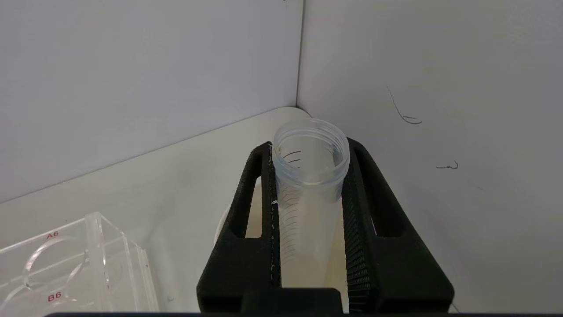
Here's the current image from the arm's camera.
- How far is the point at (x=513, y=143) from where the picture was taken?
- 13.2 centimetres
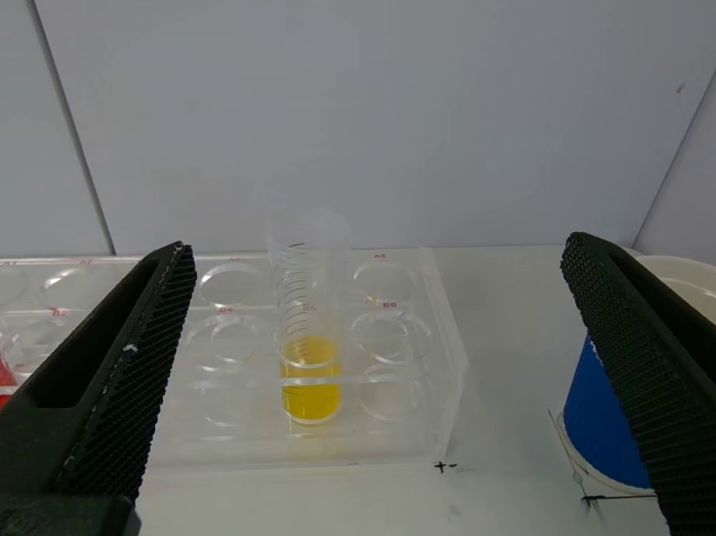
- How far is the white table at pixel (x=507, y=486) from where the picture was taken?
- 24.0 centimetres
